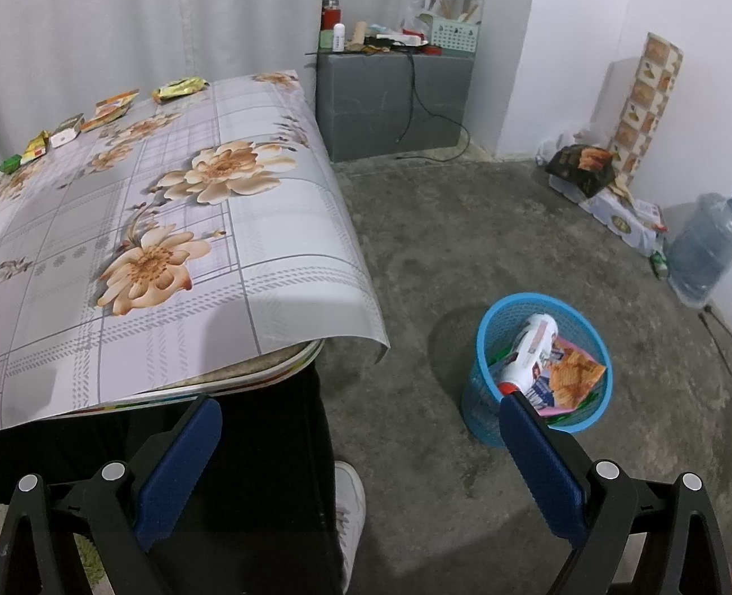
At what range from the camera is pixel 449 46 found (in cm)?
102.9

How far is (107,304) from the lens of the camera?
0.613 ft

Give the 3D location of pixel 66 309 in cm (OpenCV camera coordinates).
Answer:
(-21.5, 0.7, 18.1)

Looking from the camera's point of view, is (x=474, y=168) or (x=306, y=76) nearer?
(x=306, y=76)

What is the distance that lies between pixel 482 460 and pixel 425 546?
199 millimetres

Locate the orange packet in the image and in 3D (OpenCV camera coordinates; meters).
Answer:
[115, 105], at (-0.445, -0.346, 0.428)

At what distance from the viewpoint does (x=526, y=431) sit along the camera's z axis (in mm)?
87

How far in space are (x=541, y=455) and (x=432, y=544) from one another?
571mm

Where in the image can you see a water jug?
(707,254)

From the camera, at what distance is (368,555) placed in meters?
0.474

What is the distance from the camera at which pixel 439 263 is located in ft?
2.960

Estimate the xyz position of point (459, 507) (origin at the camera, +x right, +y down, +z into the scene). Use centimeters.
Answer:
(17.2, 37.8, 53.1)

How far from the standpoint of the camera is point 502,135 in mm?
1234

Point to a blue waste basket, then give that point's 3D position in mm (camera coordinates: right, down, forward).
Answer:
[538,367], at (266, 106, 482)

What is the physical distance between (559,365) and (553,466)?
560 millimetres

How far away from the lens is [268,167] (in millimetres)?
286

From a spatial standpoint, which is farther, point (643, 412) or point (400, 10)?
point (400, 10)

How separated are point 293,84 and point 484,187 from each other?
0.844 m

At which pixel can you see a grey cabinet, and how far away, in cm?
[392,97], 105.9 cm

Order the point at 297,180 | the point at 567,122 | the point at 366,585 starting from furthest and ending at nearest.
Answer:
the point at 567,122, the point at 366,585, the point at 297,180

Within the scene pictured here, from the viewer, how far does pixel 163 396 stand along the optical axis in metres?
0.157
